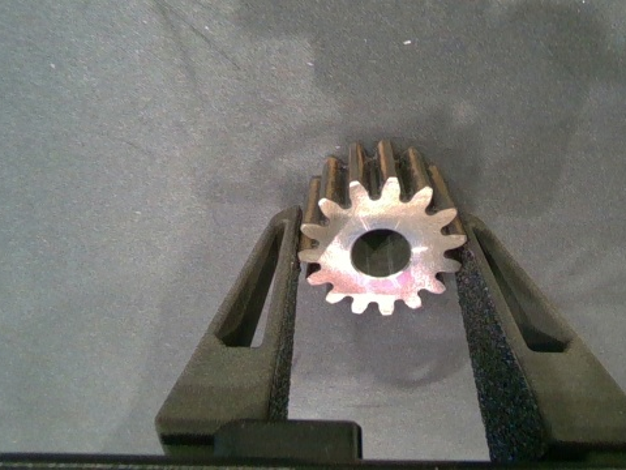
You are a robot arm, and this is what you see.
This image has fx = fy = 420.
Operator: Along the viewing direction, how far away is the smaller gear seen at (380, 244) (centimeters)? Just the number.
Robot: 11.5
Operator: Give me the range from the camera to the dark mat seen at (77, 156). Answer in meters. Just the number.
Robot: 0.128
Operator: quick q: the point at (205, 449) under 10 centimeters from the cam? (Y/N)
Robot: Y
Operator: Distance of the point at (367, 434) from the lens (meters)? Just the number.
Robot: 0.191
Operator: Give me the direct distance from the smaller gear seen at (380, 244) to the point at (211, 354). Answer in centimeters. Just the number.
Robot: 5.7
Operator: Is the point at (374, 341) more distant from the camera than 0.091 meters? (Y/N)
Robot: Y
